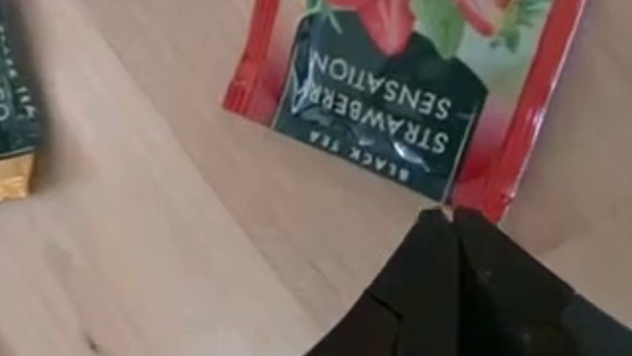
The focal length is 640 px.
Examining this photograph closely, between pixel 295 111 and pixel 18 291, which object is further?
pixel 18 291

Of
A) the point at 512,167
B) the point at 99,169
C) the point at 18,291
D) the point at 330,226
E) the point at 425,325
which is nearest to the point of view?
the point at 425,325

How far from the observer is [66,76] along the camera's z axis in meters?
0.173

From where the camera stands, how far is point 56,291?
0.634 ft

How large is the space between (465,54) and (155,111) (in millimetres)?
81

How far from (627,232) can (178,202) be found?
10.5 cm

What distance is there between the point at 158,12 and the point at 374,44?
59 millimetres

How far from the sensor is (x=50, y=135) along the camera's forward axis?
18.0cm

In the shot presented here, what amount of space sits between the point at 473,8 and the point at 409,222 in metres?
0.047

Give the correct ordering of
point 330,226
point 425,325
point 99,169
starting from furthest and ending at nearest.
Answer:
point 99,169 → point 330,226 → point 425,325

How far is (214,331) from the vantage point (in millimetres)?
169

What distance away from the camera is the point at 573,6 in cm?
10.8

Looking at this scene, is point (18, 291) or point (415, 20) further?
point (18, 291)

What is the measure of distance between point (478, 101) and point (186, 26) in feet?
0.239

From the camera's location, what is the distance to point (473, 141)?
12.1cm

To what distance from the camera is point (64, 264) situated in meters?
0.190

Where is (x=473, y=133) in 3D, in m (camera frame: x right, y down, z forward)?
(0.030, -0.009, 0.120)

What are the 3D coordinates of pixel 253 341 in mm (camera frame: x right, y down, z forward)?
(-15, 40, 164)

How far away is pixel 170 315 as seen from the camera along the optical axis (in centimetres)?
17.5

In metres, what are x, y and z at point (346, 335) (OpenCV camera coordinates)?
(0.003, 0.016, 0.066)

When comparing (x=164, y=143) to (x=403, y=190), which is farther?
(x=164, y=143)

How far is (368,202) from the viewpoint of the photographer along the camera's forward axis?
141 millimetres
